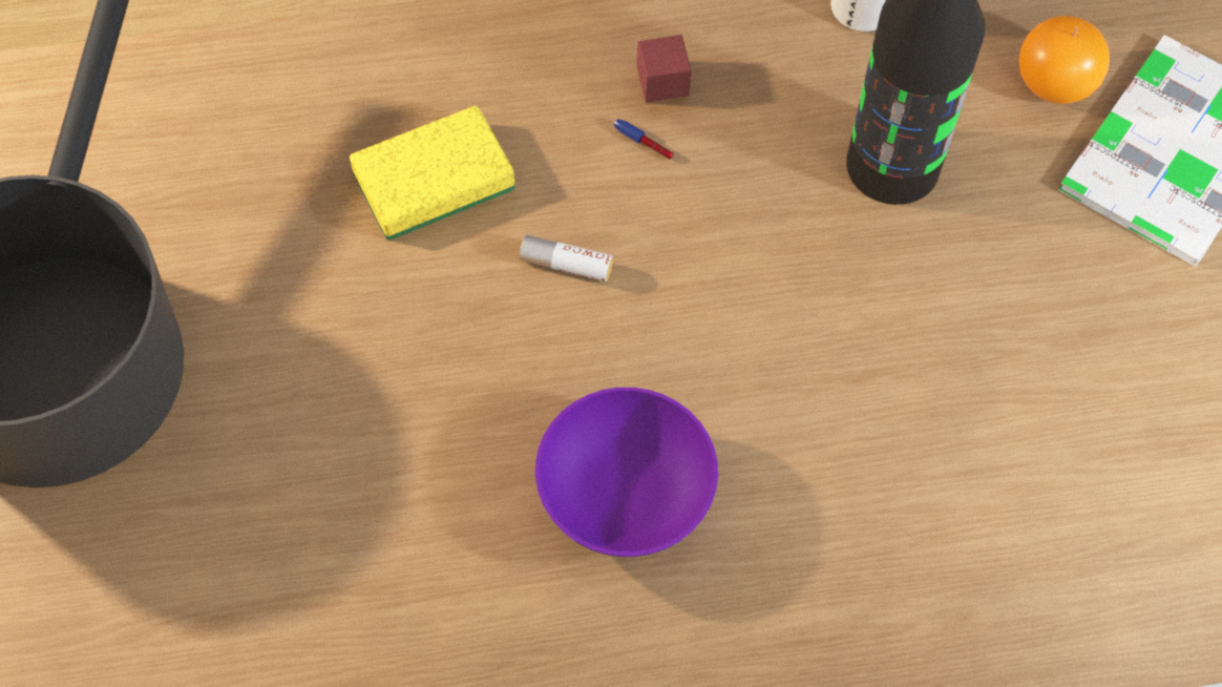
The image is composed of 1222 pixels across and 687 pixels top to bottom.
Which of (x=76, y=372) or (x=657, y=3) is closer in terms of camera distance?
(x=76, y=372)

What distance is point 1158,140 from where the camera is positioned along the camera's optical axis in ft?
4.803

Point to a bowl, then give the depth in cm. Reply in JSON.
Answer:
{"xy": [626, 471], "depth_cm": 133.3}

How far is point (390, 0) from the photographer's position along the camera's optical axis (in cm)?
230.0

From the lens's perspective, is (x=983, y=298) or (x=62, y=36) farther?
(x=62, y=36)

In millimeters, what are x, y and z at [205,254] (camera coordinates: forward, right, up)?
(1417, -317, 70)

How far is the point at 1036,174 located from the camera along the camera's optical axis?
146.1 centimetres

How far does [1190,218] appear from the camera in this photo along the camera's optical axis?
143.1 cm

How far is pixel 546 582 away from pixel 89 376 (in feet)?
1.251

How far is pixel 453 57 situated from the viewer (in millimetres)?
1506

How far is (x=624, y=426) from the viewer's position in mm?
1341

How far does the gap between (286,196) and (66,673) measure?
40.9 cm

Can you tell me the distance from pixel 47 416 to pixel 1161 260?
0.845 meters

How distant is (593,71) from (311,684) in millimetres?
556

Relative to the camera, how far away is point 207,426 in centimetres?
134.9

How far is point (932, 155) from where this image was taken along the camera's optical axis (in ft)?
4.556

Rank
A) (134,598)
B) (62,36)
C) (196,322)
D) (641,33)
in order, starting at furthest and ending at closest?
(62,36), (641,33), (196,322), (134,598)

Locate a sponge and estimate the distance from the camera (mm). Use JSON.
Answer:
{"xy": [432, 173], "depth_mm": 1423}

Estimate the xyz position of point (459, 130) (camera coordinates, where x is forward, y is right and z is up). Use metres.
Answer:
(1.441, -0.120, 0.170)
